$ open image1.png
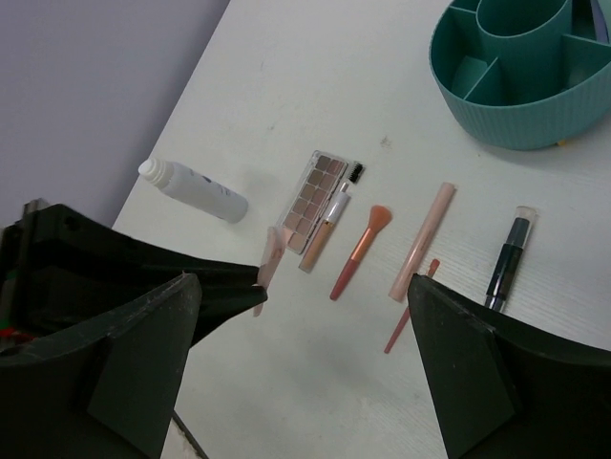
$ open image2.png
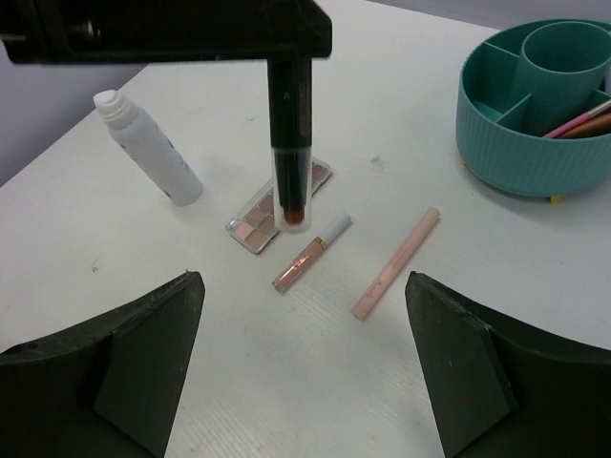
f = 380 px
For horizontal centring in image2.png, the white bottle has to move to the right.
